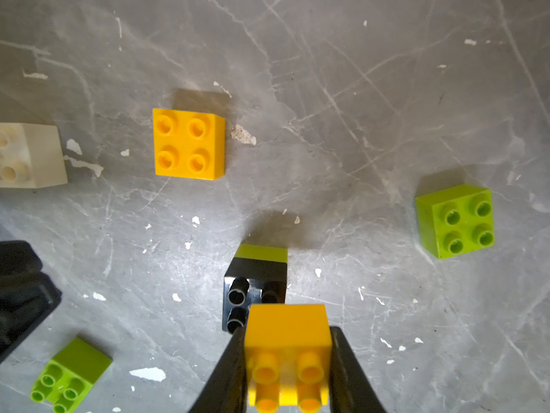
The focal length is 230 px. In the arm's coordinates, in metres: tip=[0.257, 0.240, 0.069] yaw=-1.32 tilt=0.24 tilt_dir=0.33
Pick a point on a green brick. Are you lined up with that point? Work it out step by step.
Green brick: at (454, 211)
Where the gripper would land: (286, 340)
Gap right in the image ≈ 0.089 m
Gap up in the image ≈ 0.041 m
Image right, in the arm's axes = (cos(yaw), sin(yaw)) = (cos(-1.32), sin(-1.32)) = (0.248, -0.969)
Image up, in the arm's axes = (-sin(yaw), cos(yaw)) = (0.969, 0.248)
Move = gap right × image right + gap up × image up = 0.089 × (0.248, -0.969) + 0.041 × (0.969, 0.248) = (0.062, -0.076) m
Target = tip + move = (0.257, 0.240) + (0.062, -0.076) = (0.319, 0.164) m
Distance to move = √(0.062² + (-0.076)²) = 0.098 m
Lined up (within 0.02 m)? 0.098 ≥ 0.02, so no
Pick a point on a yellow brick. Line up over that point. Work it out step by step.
Yellow brick: at (188, 134)
Where the gripper would land: (286, 340)
Gap right in the image ≈ -0.050 m
Gap up in the image ≈ 0.078 m
Image right, in the arm's axes = (cos(yaw), sin(yaw)) = (cos(-1.32), sin(-1.32)) = (0.248, -0.969)
Image up, in the arm's axes = (-sin(yaw), cos(yaw)) = (0.969, 0.248)
Move = gap right × image right + gap up × image up = -0.050 × (0.248, -0.969) + 0.078 × (0.969, 0.248) = (0.063, 0.068) m
Target = tip + move = (0.257, 0.240) + (0.063, 0.068) = (0.320, 0.308) m
Distance to move = √(0.063² + 0.068²) = 0.093 m
Lined up to begin with (within 0.02 m)? 0.093 ≥ 0.02, so no
